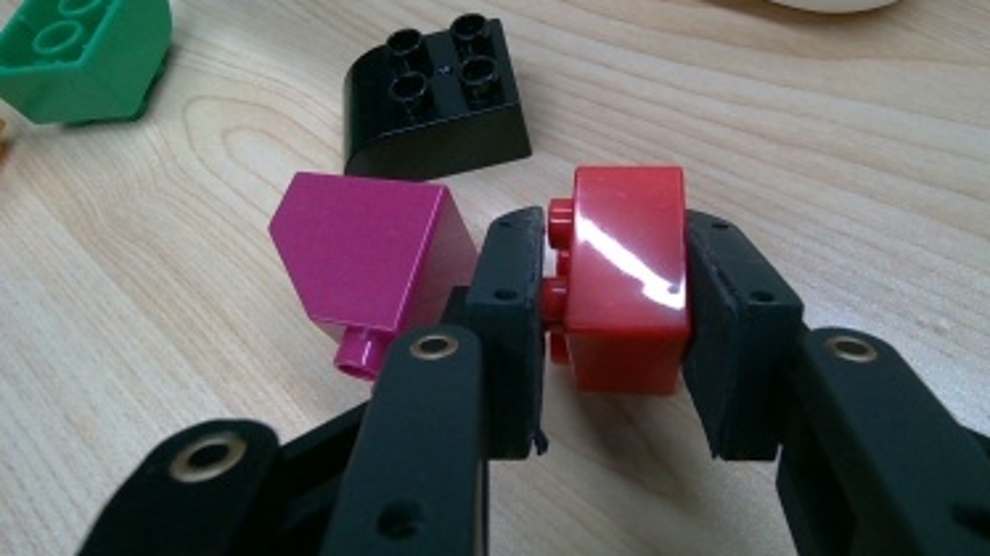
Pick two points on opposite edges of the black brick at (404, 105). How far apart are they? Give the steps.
Physical size ≈ 4.3 cm
Opposite edges: (344, 119), (515, 81)
Size in pixels = sqrt((515 - 344)^2 + (119 - 81)^2) = 175 px
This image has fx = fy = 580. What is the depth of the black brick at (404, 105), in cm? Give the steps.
Distance from the camera = focal length * physical size / size in pixels = 580 * 4.3 / 175 = 14.3 cm
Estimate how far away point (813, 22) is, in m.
0.159
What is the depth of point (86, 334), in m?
0.133
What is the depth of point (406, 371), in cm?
6.5
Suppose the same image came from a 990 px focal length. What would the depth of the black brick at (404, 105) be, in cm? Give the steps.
Distance from the camera = focal length * physical size / size in pixels = 990 * 4.3 / 175 = 24.3 cm
